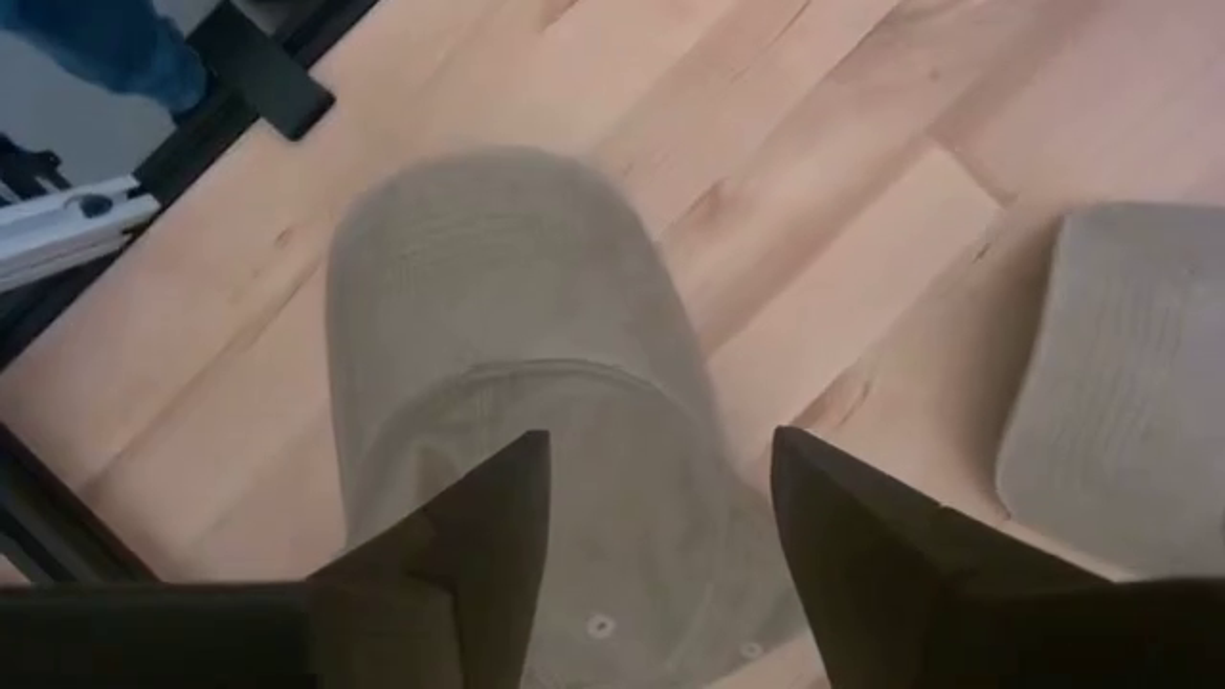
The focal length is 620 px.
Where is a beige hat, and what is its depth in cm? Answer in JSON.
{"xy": [1113, 450], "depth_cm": 22.0}
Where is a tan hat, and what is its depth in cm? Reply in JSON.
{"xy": [508, 326], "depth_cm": 20.8}
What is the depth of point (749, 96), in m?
0.257
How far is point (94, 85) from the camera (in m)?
0.252
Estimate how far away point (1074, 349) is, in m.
0.217
